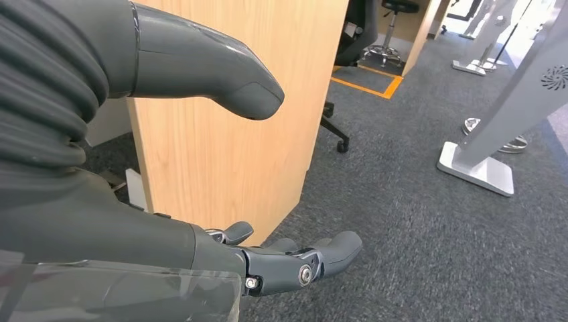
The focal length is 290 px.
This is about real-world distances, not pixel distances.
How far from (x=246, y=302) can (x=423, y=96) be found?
2.160 meters

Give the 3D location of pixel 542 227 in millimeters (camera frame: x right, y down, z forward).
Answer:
(1091, 263, 1200)

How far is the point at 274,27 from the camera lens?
1.577 feet

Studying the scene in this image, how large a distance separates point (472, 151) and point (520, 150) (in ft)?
2.137

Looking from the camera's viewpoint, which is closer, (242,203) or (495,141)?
(242,203)

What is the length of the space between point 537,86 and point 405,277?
2.949 ft

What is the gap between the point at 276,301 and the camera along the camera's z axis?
0.760m

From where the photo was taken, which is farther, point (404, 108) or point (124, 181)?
point (404, 108)

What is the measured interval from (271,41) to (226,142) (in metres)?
0.189

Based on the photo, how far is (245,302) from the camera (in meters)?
0.745

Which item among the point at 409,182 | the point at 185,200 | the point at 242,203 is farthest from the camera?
the point at 409,182

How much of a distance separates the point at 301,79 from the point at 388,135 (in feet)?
3.727

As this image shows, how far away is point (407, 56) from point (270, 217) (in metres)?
2.792

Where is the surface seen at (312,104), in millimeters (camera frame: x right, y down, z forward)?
(79, -163, 777)

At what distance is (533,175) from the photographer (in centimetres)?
154.4

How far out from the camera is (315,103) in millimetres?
796

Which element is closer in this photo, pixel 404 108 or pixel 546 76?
pixel 546 76

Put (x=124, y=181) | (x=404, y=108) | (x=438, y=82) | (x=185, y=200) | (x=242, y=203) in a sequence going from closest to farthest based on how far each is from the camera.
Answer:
(x=185, y=200), (x=242, y=203), (x=124, y=181), (x=404, y=108), (x=438, y=82)

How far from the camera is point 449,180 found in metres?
1.381

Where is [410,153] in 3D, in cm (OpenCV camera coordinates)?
(67.8, -6.3, 152.7)

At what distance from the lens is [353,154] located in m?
1.424

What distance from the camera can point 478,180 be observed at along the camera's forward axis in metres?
1.368

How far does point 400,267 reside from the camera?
918 millimetres
